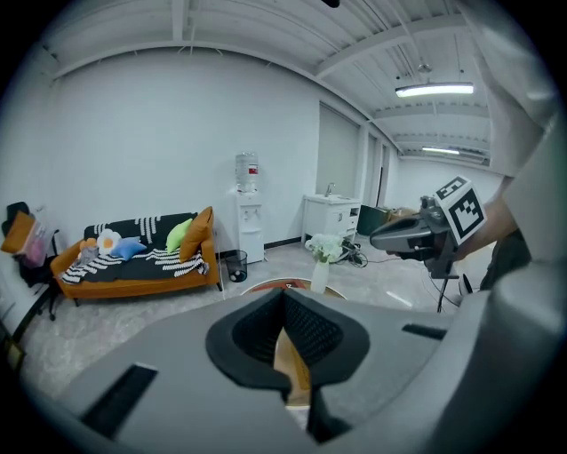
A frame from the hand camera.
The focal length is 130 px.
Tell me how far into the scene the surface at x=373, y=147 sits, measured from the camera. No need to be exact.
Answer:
Seen from the camera, the surface at x=373, y=147 lies at a depth of 3.2 m.
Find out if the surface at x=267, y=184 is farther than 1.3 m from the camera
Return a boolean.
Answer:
true
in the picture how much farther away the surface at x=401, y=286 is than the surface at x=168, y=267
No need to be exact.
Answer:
Along the depth axis, the surface at x=401, y=286 lies beyond the surface at x=168, y=267 by 0.4 m.
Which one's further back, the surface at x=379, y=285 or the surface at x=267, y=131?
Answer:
When the surface at x=379, y=285 and the surface at x=267, y=131 are compared by camera distance, the farther is the surface at x=267, y=131.
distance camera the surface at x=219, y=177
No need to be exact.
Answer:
The z-distance from the camera to the surface at x=219, y=177 is 1.4 m.
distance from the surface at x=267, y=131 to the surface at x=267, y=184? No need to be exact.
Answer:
The segment joining the surface at x=267, y=131 and the surface at x=267, y=184 has a length of 0.7 m.
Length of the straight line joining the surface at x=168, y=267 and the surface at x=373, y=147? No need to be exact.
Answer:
Between the surface at x=168, y=267 and the surface at x=373, y=147, the distance is 5.0 m.
